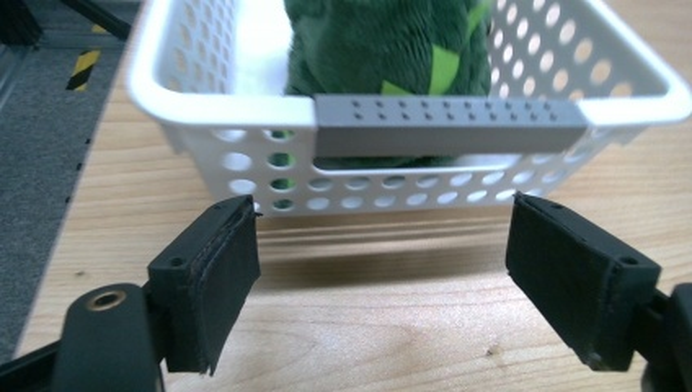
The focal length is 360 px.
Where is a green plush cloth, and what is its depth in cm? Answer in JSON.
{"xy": [376, 46], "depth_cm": 11.1}
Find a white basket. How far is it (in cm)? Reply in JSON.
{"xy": [575, 64], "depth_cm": 15.6}
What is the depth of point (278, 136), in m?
0.108
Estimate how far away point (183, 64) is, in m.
0.126
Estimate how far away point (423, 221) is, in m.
0.170
